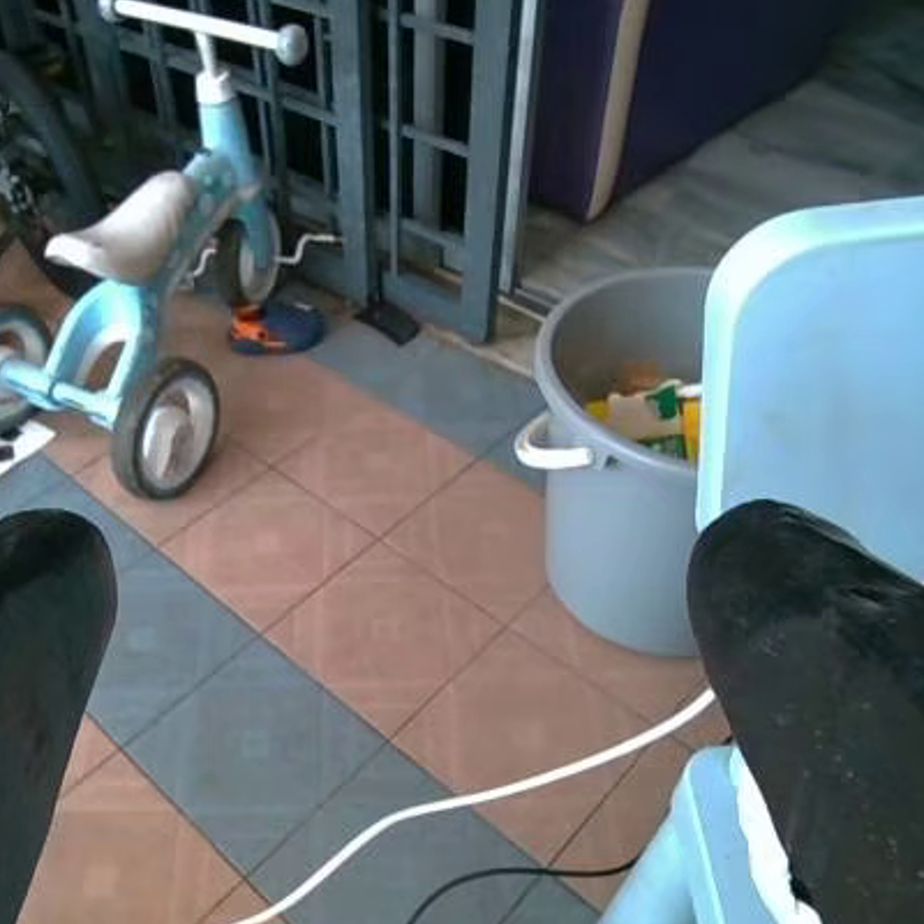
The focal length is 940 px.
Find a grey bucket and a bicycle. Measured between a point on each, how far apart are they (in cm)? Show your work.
Grey bucket: at (622, 497), depth ≈ 83.2 cm
Bicycle: at (5, 370), depth ≈ 120.9 cm
Offset in the image plane ≈ 70.9 cm
Depth offset = 120.9 - 83.2 = 37.7 cm
Total distance = √(offset in the image plane² + depth offset²) = √(70.9² + 37.7²) = 80.3 cm
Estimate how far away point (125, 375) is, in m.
1.15
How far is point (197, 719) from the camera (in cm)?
97.1
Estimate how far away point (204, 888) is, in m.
0.85
